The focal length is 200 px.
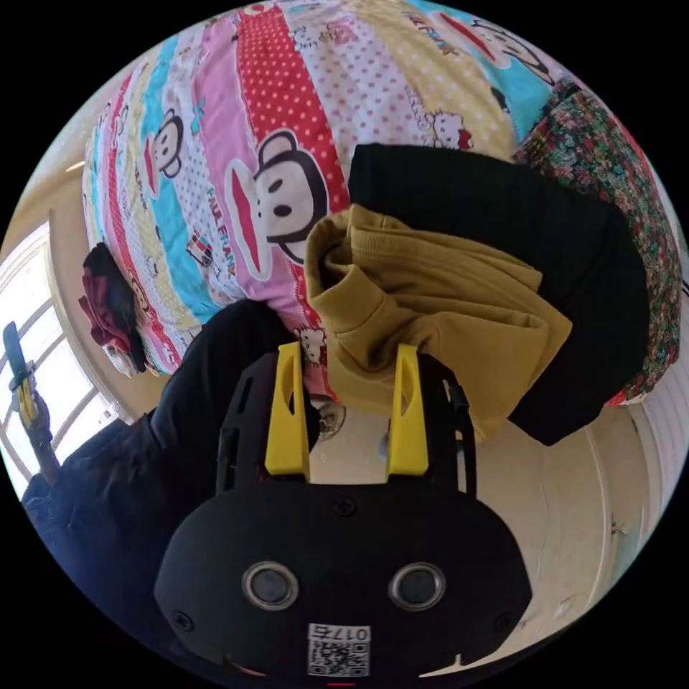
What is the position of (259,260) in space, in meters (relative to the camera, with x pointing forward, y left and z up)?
(0.293, 0.139, 0.150)

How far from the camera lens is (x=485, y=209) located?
13.3 cm

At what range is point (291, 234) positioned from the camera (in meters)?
0.255

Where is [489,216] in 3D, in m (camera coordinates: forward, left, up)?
(0.135, -0.140, 0.130)

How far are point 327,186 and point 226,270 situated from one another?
0.804ft

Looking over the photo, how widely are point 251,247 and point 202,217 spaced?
0.146 metres

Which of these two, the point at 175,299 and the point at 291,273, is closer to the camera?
the point at 291,273

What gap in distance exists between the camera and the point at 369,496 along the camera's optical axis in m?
0.046

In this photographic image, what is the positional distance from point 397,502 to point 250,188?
0.375 m

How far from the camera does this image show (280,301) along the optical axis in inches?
12.99

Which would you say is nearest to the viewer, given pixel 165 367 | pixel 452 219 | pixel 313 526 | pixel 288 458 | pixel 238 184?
pixel 313 526

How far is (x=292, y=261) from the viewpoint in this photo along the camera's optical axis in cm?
27.9

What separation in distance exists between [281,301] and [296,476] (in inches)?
12.30

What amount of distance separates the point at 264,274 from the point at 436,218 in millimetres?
269

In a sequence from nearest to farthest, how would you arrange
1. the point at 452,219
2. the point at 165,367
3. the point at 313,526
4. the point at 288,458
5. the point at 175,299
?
the point at 313,526
the point at 288,458
the point at 452,219
the point at 175,299
the point at 165,367

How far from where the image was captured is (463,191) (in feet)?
0.436

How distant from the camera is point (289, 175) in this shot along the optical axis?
20.3cm

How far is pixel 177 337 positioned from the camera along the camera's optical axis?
51.0cm

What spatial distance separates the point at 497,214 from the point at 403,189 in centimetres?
9.6

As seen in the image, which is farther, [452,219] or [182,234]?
[182,234]

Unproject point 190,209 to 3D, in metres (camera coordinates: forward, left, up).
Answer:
(0.263, 0.303, 0.282)

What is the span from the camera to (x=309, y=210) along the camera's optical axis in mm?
230

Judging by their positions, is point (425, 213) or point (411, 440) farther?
point (425, 213)
